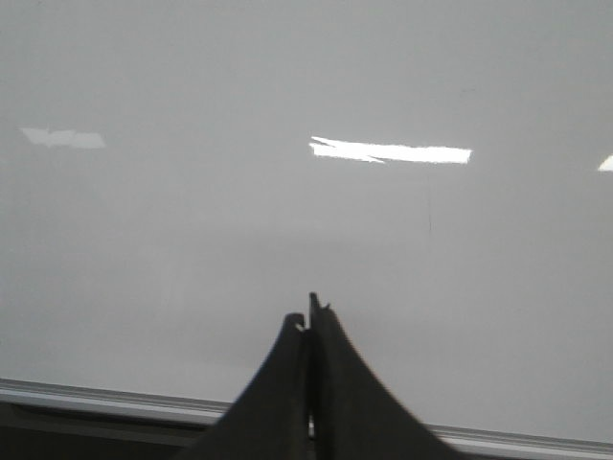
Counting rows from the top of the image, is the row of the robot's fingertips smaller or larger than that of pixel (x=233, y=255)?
larger
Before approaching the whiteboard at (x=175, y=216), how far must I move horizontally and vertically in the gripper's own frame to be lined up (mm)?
102 millimetres left, 53 millimetres down
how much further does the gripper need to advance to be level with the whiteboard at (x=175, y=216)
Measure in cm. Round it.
24 centimetres
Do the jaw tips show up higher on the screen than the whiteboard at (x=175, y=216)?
no
